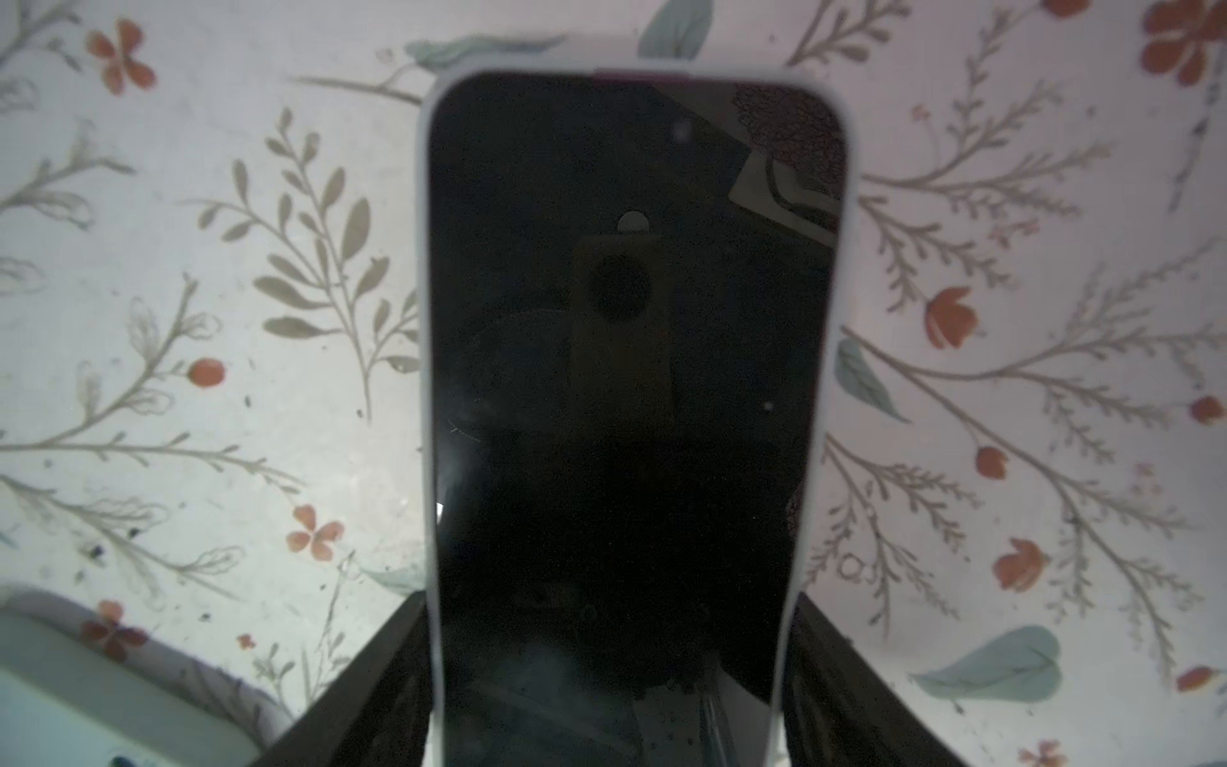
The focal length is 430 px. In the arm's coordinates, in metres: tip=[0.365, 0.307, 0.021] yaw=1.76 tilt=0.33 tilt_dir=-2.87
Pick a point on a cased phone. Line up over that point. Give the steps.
Cased phone: pixel (631, 333)
Spot straight below the gripper: (605, 616)
Offset right in the picture ≈ 0.005 m
Offset up in the picture ≈ 0.059 m
Picture right, in the arm's axes = (cos(yaw), sin(yaw)) = (cos(1.76), sin(1.76)) = (-0.188, 0.982)
Picture up, in the arm's axes = (-sin(yaw), cos(yaw)) = (-0.982, -0.188)
Move = offset right · picture right + offset up · picture up = 0.005 · (-0.188, 0.982) + 0.059 · (-0.982, -0.188) = (-0.059, -0.006) m
Goal = tip + move = (0.365, 0.307) + (-0.059, -0.006) = (0.306, 0.301) m
Length of the move = √((-0.059)² + (-0.006)²) = 0.059 m
Lined up before moving (within 0.02 m)? 0.059 ≥ 0.02, so no
